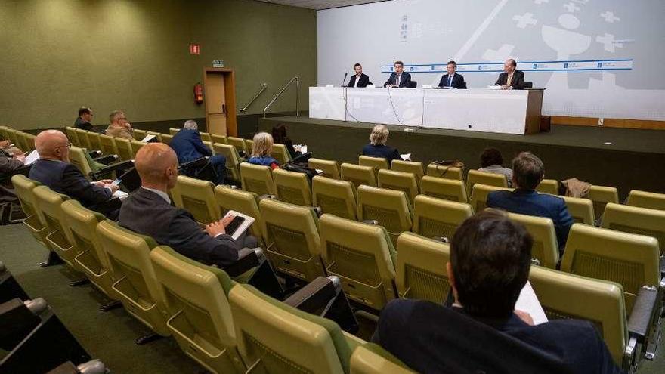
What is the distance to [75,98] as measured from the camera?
8805 mm

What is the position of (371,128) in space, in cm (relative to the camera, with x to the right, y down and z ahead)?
(68, -103, 781)

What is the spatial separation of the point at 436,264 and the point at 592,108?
26.4 ft

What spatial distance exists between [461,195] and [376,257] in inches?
65.1

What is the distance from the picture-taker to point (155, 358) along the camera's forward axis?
93.5 inches

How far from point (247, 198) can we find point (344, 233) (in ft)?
2.96

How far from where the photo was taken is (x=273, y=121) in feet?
31.8

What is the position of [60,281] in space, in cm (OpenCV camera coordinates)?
(-200, 69, 329)

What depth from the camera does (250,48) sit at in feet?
37.2

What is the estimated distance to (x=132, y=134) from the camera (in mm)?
7293

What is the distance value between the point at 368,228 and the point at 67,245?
2014mm

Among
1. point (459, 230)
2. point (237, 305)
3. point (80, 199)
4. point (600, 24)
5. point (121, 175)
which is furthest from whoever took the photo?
point (600, 24)

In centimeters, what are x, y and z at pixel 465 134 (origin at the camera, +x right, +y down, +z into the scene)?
(202, -79, 682)

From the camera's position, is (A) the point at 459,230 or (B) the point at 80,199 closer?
(A) the point at 459,230

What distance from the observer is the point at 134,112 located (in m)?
9.66

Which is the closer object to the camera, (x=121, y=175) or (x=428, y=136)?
(x=121, y=175)

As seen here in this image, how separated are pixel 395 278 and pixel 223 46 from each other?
32.8 feet

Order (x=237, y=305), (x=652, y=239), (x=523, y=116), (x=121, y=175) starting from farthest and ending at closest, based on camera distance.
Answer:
(x=523, y=116), (x=121, y=175), (x=652, y=239), (x=237, y=305)

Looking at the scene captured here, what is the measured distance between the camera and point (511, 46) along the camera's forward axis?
9.05 m

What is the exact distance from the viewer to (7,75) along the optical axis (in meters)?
7.97

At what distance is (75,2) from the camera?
8.61 metres

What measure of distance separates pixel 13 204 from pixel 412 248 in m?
4.75

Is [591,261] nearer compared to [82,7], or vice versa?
[591,261]
